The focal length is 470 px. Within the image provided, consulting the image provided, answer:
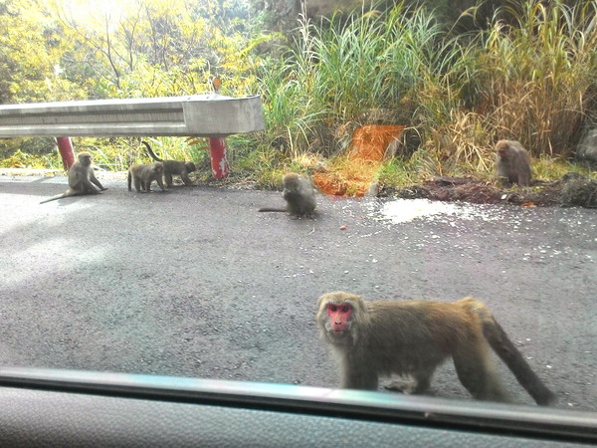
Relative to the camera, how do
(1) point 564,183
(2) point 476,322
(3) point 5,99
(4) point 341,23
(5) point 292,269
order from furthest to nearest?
(4) point 341,23
(3) point 5,99
(1) point 564,183
(5) point 292,269
(2) point 476,322

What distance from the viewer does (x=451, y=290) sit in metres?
1.59

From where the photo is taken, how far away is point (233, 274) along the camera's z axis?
205 centimetres

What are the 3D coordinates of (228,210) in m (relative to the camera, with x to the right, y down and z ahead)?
(-0.46, -0.09, 3.06)

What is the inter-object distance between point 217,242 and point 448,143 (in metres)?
1.52

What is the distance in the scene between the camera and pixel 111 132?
3.94 metres

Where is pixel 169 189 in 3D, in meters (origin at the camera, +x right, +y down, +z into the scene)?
(-1.04, -0.28, 3.78)

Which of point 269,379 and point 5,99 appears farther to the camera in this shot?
point 5,99

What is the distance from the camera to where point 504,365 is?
1.22m

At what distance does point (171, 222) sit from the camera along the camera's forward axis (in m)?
2.89

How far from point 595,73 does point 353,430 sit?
8.18 feet

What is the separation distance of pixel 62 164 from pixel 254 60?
6.66 ft

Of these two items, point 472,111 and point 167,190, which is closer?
point 472,111

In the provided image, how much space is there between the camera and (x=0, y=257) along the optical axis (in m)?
2.45

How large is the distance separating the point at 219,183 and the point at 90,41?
4.77 feet

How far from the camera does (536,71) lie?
8.13 ft

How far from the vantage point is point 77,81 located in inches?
138

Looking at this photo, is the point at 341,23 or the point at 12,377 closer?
the point at 12,377

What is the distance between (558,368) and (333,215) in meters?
1.65

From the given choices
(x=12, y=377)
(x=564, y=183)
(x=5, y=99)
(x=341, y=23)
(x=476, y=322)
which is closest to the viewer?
(x=12, y=377)

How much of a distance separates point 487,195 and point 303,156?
1223 mm

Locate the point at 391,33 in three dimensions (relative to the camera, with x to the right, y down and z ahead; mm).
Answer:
(772, -1582, 3871)

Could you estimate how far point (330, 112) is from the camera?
3109 mm
